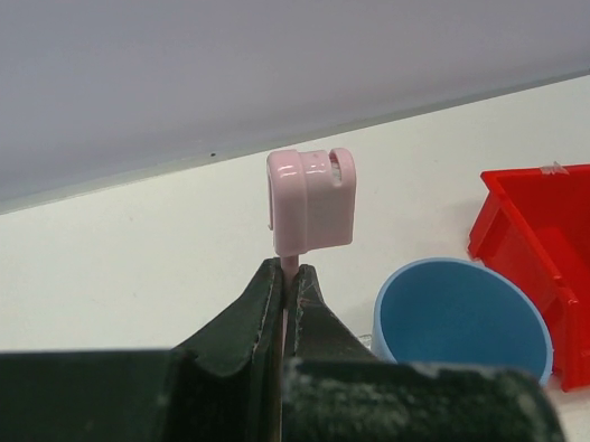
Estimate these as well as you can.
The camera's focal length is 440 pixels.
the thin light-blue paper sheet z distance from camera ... No thin light-blue paper sheet in this image.
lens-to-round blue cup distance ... 27 centimetres.
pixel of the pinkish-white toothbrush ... (311, 203)
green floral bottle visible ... No.
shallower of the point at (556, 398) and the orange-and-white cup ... Not in the image.
